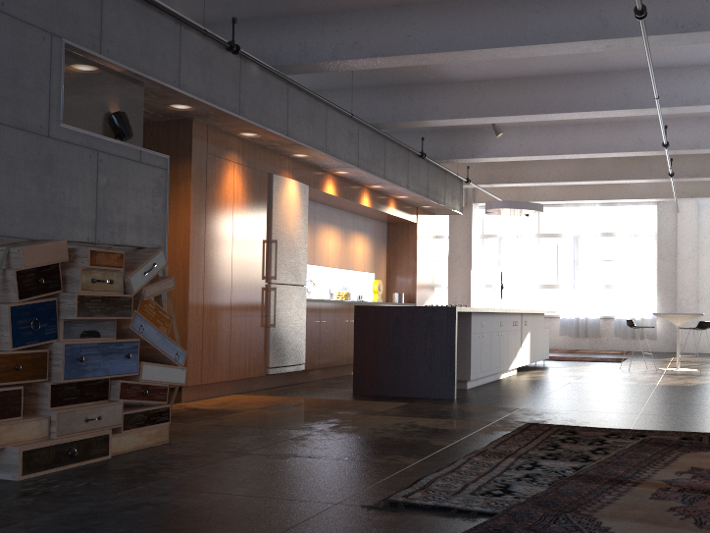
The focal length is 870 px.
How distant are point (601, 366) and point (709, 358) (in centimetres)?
454

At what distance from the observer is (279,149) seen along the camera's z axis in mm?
9971

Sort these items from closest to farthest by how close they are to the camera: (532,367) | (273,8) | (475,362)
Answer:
(273,8) → (475,362) → (532,367)

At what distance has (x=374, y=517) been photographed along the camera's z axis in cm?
376

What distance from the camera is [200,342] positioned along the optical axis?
28.2 feet

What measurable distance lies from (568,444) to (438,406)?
2.54m

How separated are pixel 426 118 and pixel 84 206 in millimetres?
6275

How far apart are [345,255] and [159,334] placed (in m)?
7.70

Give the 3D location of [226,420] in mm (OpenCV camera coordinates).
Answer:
(-1035, 1243, 7076)

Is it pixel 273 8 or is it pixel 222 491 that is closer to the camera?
pixel 222 491

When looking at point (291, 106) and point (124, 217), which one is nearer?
point (124, 217)

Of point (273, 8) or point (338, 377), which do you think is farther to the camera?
point (338, 377)

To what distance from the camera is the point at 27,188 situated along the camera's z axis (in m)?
5.81

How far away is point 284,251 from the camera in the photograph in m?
10.2

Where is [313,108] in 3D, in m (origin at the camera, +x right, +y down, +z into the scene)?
(-0.46, -1.78, 9.89)

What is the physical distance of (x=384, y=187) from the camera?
1280cm

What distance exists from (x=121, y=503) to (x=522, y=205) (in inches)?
445

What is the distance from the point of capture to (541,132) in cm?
1399

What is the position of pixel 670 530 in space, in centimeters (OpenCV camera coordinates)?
(127, 106, 339)

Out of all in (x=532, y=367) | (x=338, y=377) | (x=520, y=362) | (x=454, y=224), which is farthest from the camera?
(x=454, y=224)

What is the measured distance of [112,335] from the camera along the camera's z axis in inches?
216

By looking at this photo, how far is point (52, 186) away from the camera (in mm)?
6017

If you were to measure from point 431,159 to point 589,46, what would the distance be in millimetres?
5665
